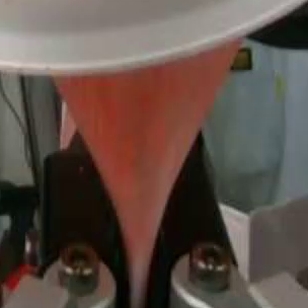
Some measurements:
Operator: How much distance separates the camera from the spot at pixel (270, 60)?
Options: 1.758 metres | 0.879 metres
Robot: 0.879 metres
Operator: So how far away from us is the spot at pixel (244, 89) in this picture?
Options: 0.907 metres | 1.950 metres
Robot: 0.907 metres
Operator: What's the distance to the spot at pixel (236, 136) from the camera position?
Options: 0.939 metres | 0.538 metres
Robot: 0.939 metres
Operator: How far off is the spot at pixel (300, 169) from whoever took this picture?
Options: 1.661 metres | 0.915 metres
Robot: 0.915 metres
